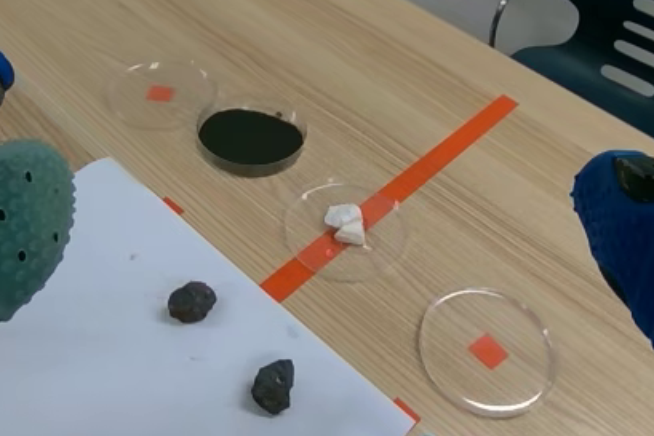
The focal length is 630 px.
object width the lumpy dark mineral at pixel <191, 301>: 2.7 cm
